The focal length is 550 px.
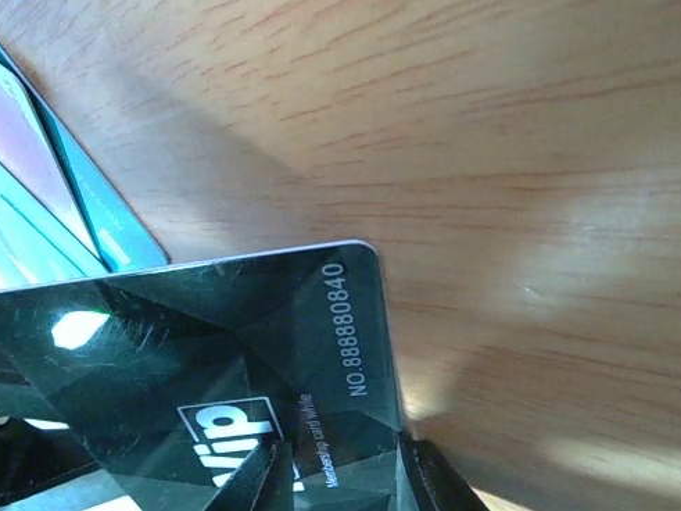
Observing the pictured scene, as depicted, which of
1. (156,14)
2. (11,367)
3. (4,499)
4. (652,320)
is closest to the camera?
(652,320)

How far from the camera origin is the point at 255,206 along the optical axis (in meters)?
0.08

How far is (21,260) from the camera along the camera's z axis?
253 mm

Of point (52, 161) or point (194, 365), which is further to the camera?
point (52, 161)

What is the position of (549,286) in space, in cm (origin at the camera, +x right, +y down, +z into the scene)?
(2.1, 0.3, 5.4)

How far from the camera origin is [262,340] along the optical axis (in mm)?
80

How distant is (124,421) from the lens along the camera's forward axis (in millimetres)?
93

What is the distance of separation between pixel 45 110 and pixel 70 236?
59 millimetres

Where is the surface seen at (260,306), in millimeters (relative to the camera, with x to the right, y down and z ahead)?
(-11, 7, 76)

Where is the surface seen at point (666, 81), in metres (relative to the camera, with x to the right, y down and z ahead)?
(0.022, -0.012, 0.036)

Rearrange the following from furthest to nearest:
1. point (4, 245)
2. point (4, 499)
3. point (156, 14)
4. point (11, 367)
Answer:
point (4, 245) → point (4, 499) → point (11, 367) → point (156, 14)

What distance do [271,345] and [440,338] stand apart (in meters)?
0.03

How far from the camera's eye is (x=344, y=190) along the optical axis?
0.07 meters

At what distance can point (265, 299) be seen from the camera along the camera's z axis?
0.07 m

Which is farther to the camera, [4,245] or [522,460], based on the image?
[4,245]

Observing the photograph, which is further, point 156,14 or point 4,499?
point 4,499

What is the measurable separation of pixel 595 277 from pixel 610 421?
2.0 centimetres

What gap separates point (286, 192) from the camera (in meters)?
0.07

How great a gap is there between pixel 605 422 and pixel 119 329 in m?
0.07

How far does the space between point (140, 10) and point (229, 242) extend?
0.127ft

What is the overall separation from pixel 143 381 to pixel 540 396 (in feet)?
0.20

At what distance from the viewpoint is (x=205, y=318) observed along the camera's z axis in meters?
0.08

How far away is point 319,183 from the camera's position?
6.8 cm
